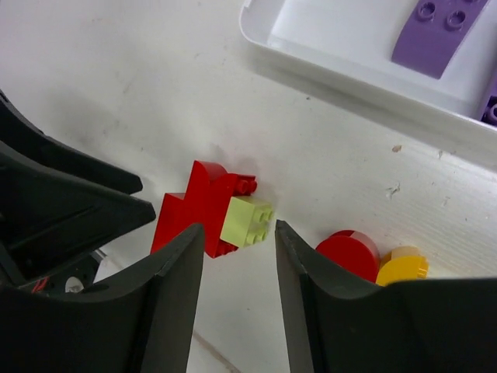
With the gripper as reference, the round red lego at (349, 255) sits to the right.
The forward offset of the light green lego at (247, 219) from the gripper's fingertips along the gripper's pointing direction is 3.6 cm.
